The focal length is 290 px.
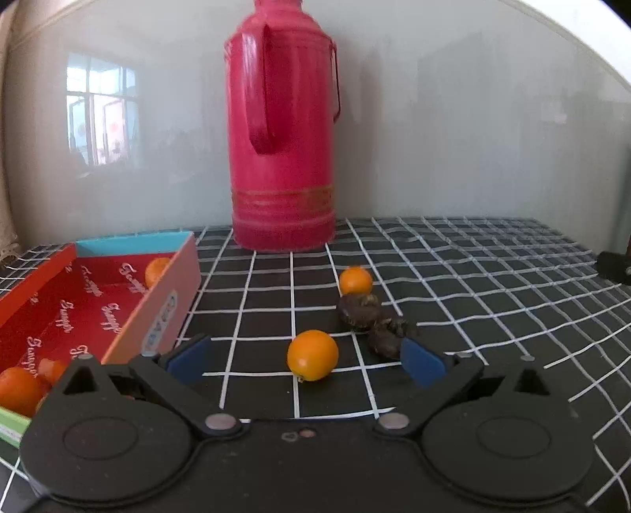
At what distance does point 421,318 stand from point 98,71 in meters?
0.677

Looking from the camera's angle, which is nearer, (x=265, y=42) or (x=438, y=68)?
(x=265, y=42)

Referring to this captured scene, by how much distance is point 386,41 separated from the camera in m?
0.396

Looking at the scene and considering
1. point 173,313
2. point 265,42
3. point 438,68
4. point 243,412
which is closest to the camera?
point 243,412

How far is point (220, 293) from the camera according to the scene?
0.955ft

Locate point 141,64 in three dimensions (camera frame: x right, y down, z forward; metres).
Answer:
(-0.306, -0.372, 0.378)

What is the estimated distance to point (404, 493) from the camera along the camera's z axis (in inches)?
1.50

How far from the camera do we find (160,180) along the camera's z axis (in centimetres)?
47.4

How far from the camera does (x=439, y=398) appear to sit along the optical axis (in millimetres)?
67

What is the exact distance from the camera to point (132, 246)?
285 mm

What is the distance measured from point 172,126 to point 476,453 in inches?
21.94

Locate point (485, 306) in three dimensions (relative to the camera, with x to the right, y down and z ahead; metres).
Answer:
(0.176, 0.039, 0.253)

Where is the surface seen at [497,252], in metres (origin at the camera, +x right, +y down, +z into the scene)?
(0.278, -0.022, 0.369)

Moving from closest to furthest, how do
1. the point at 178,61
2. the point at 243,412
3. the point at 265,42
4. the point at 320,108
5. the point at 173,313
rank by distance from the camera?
the point at 243,412 → the point at 173,313 → the point at 265,42 → the point at 320,108 → the point at 178,61

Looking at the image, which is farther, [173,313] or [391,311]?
[391,311]

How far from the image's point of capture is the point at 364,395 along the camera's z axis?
172 mm

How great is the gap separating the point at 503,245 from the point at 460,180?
0.180m

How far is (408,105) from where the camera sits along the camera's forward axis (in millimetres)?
449

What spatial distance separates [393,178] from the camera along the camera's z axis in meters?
0.502

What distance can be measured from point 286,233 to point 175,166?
0.878 ft

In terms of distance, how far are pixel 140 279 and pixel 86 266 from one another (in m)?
0.081

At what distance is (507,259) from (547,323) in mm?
157

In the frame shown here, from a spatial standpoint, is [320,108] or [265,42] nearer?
[265,42]
